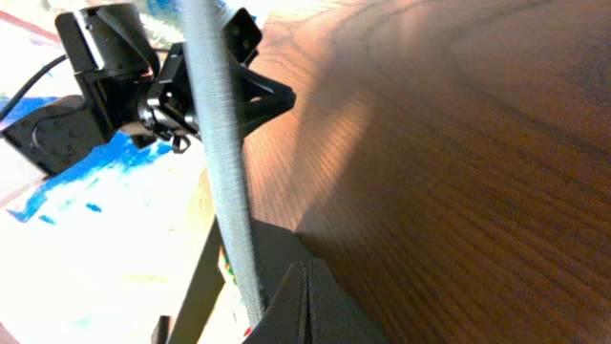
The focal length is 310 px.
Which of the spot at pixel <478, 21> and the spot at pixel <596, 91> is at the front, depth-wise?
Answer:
Comparing the spot at pixel <478, 21> with the spot at pixel <596, 91>, the nearer to the camera is the spot at pixel <596, 91>.
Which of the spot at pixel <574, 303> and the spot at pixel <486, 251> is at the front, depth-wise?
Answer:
Comparing the spot at pixel <574, 303> with the spot at pixel <486, 251>, the nearer to the camera is the spot at pixel <574, 303>.
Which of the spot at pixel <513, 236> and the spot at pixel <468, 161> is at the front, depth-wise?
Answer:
Comparing the spot at pixel <513, 236> with the spot at pixel <468, 161>, the nearer to the camera is the spot at pixel <513, 236>.
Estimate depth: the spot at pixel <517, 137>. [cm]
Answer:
Relative to the camera, the spot at pixel <517, 137> sits at a depth of 14.3 cm.
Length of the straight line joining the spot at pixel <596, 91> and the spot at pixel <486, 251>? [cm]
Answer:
The vector from the spot at pixel <596, 91> to the spot at pixel <486, 251> has a length of 7.8 cm.
